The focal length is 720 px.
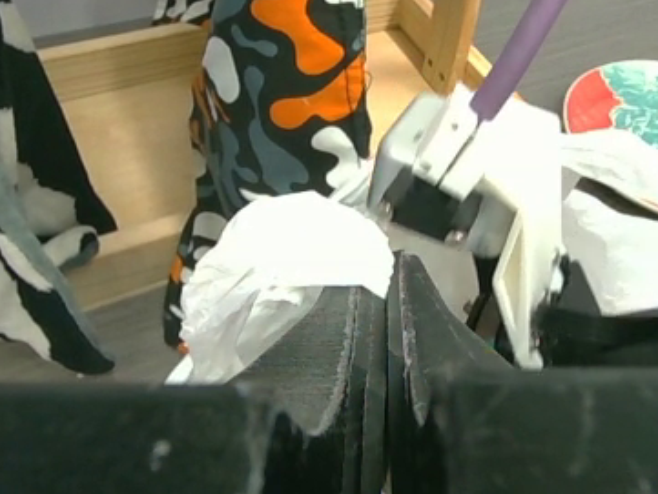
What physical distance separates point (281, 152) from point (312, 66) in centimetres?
4.8

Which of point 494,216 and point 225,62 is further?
point 225,62

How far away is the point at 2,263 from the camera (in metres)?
0.376

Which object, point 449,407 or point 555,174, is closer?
point 449,407

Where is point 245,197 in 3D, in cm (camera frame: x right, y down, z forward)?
(-4.0, -2.4, 35.1)

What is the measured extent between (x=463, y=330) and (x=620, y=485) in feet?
0.223

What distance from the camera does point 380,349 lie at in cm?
9.5

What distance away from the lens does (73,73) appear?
622 millimetres

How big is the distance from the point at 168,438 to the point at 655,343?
18.8 centimetres

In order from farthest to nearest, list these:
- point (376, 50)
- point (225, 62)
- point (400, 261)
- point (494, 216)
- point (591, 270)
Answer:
point (376, 50) > point (591, 270) > point (225, 62) > point (494, 216) > point (400, 261)

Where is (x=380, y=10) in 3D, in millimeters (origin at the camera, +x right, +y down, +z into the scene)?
(51, -236, 693)

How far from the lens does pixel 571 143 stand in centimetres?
29.3

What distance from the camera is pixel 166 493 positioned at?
1.31 inches

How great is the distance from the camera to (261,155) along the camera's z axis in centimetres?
32.1

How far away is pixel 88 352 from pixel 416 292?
33.2cm

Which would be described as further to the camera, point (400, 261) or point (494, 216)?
point (494, 216)

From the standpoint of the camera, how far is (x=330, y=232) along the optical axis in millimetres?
127

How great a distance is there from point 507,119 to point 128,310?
373mm

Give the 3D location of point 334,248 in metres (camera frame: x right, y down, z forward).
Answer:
(0.001, 0.000, 0.126)

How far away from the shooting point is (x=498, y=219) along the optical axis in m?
0.178

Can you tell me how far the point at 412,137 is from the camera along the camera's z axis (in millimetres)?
184

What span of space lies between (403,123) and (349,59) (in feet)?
0.343

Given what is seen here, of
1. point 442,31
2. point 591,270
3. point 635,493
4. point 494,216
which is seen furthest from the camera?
point 442,31
